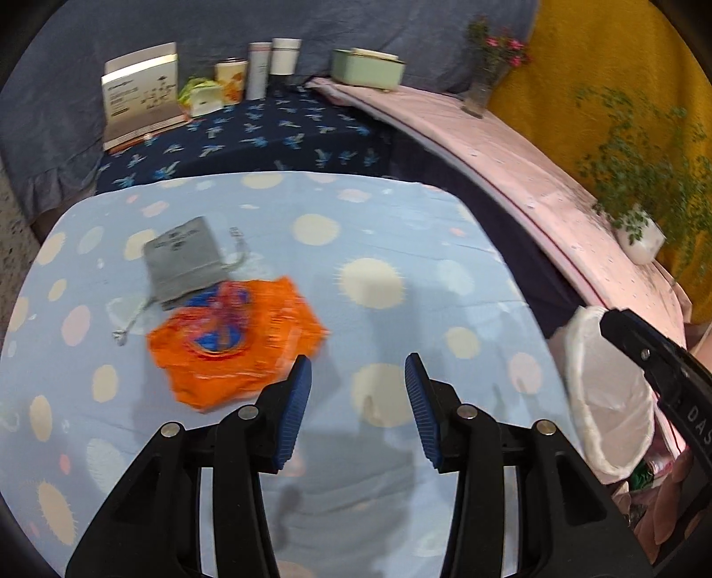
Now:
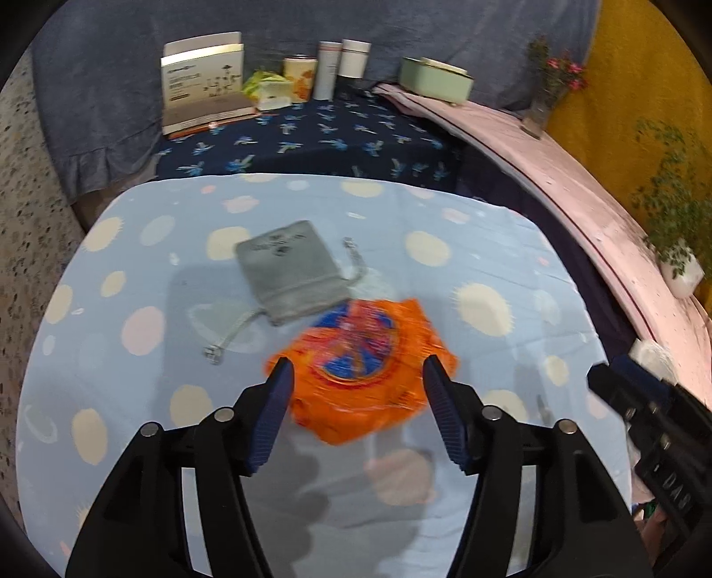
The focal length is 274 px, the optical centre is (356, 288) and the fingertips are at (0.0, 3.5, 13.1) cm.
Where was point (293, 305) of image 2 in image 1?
[177, 291]
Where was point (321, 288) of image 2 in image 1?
[201, 274]
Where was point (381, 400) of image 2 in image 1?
[238, 369]
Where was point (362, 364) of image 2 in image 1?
[226, 337]
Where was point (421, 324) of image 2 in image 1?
[286, 299]
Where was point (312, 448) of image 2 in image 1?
[188, 415]
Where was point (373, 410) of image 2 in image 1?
[227, 377]
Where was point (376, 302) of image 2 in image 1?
[246, 282]
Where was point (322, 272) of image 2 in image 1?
[206, 260]
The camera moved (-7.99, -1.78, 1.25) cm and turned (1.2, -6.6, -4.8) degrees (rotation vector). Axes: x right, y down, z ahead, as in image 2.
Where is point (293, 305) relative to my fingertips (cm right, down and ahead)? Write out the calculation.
In image 1: (177, 291)
Lens distortion: too large to triangulate
Estimated depth ≈ 20.0 cm
Right of the camera = (x − centre x) × depth / focal length = (293 − 356) × 20.0 / 274 = -4.6 cm
Down from the camera = (y − centre y) × depth / focal length = (305 − 288) × 20.0 / 274 = 1.2 cm
From the fingertips = (right, down, depth) − fingertips = (-4.6, 1.2, 20.0) − (0.0, 3.5, 13.1) = (-4.6, -2.3, 6.9) cm
If I closed now, would that point be between the fingertips? no
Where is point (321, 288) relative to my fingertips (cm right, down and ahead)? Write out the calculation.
In image 1: (201, 274)
Lens distortion: too large to triangulate
Estimated depth ≈ 21.3 cm
Right of the camera = (x − centre x) × depth / focal length = (321 − 356) × 21.3 / 274 = -2.7 cm
Down from the camera = (y − centre y) × depth / focal length = (288 − 288) × 21.3 / 274 = 0.0 cm
From the fingertips = (right, down, depth) − fingertips = (-2.7, 0.0, 21.3) − (0.0, 3.5, 13.1) = (-2.7, -3.5, 8.2) cm
If I closed now, would that point be between the fingertips? no
